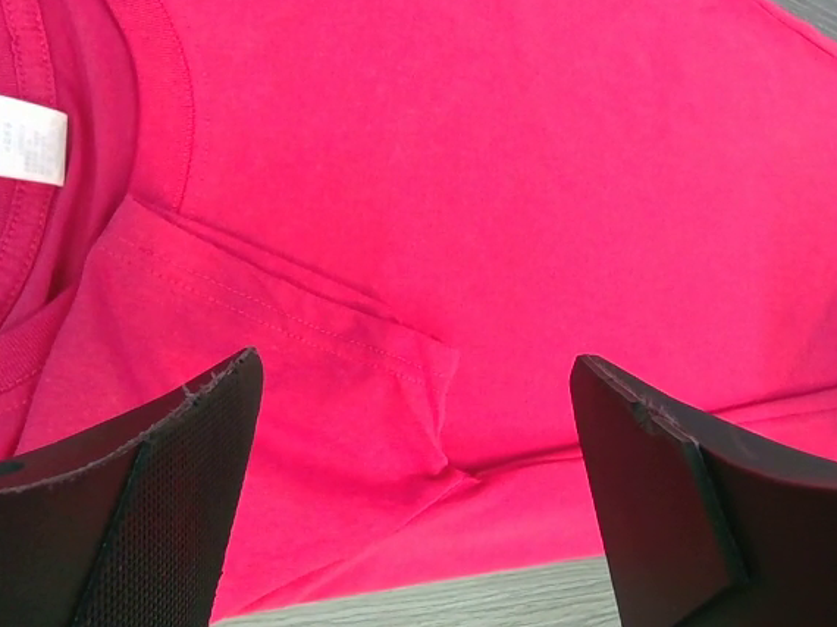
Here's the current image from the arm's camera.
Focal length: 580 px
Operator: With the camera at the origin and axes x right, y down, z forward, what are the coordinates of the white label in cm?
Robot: -13.3, -5.2, 18.3
